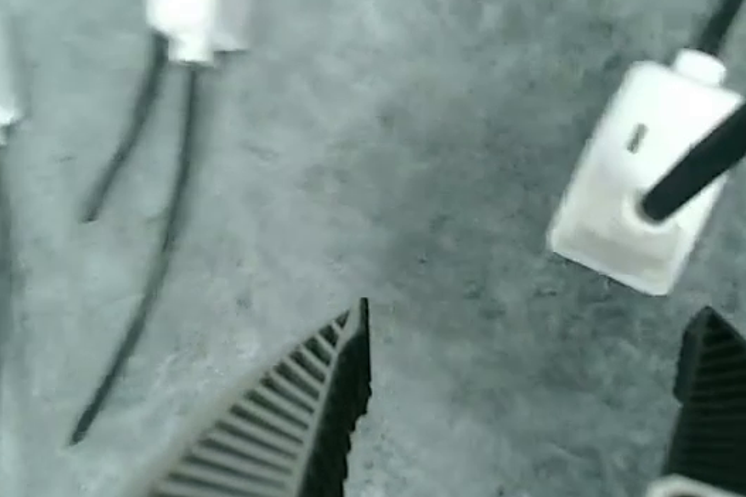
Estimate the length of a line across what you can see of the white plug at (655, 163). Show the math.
Real span ≈ 5.8 cm
Edge pixels: (606, 274), (704, 54)
Span in the image = √((704 - 606)² + (274 - 54)²) = 241 px
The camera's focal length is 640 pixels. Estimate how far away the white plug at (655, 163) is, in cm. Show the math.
Distance from the camera = focal length × real span / span in the image = 640 × 5.8 / 241 = 15.4 cm
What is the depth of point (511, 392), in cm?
17.2
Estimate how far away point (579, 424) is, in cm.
16.5
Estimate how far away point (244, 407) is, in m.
0.096
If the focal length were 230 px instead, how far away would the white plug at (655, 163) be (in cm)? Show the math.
Distance from the camera = focal length × real span / span in the image = 230 × 5.8 / 241 = 5.5 cm
